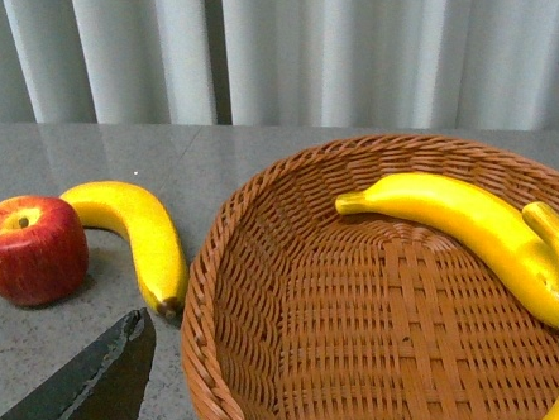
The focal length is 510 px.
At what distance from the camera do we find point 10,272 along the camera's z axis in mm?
319

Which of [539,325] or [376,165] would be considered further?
[376,165]

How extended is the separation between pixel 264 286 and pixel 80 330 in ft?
0.393

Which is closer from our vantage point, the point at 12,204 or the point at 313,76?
the point at 12,204

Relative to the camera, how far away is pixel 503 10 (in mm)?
563

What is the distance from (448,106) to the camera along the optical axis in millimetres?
625

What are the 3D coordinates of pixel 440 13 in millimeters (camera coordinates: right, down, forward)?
(181, -221, 554)

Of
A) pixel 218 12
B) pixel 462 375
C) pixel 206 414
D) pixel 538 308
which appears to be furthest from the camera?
pixel 218 12

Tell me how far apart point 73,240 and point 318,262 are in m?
0.167

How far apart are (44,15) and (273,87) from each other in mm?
275

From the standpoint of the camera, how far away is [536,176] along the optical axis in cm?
35.4

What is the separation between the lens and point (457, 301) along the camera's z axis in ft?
1.039

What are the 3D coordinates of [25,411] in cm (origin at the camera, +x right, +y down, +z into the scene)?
(-3.5, 2.8, 7.2)

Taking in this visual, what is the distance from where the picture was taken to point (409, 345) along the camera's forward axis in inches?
11.25

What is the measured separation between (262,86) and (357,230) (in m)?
0.298

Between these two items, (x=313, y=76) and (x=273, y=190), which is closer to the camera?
(x=273, y=190)

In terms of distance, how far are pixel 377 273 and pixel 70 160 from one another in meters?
0.375

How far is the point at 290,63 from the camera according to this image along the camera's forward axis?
0.617 m

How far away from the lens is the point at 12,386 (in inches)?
11.27

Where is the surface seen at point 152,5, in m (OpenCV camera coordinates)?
(-0.148, -0.239, 0.590)

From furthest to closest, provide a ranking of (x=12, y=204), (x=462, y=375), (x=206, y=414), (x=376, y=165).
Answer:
(x=376, y=165) > (x=12, y=204) > (x=462, y=375) > (x=206, y=414)

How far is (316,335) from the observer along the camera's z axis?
11.70 inches

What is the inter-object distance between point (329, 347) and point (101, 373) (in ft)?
0.732
